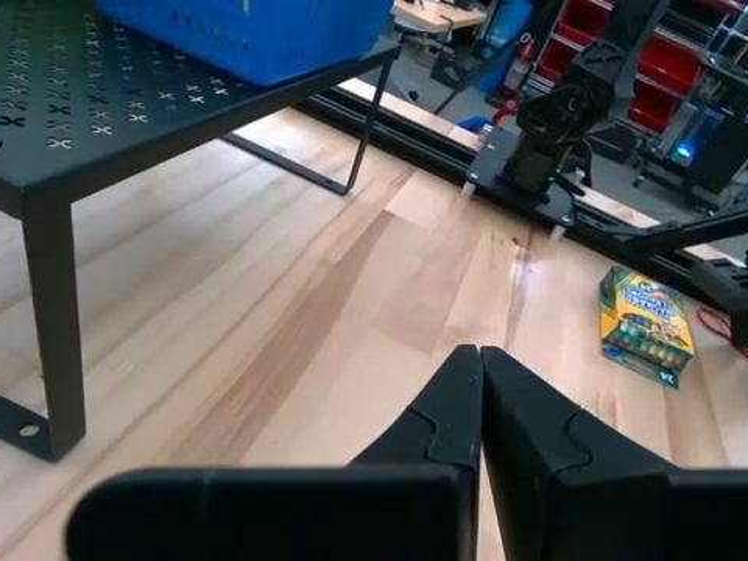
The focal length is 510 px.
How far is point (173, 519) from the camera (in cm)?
3.5
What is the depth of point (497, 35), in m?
3.250
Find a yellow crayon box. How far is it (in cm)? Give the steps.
Position in the image: (645, 337)
Edge pixels: (601, 306), (694, 349)
Size in pixels = sqrt((694 - 601)^2 + (349 - 306)^2) = 102 px
Actual size: about 8.3 cm
Depth = focal length * actual size / size in pixels = 510 * 8.3 / 102 = 41.5 cm
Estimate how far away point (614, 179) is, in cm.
343.0
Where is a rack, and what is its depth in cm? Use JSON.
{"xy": [670, 63], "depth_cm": 345.8}
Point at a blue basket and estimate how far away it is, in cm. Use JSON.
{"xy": [271, 39], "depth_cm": 21.5}
